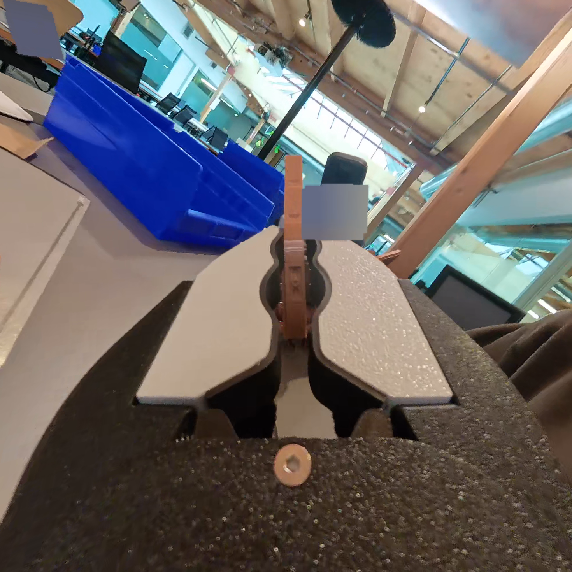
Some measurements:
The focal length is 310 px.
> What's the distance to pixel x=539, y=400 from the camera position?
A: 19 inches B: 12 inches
B
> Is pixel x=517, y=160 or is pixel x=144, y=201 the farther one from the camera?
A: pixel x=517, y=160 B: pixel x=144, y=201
A
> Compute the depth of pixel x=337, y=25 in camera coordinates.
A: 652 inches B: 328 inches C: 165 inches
C
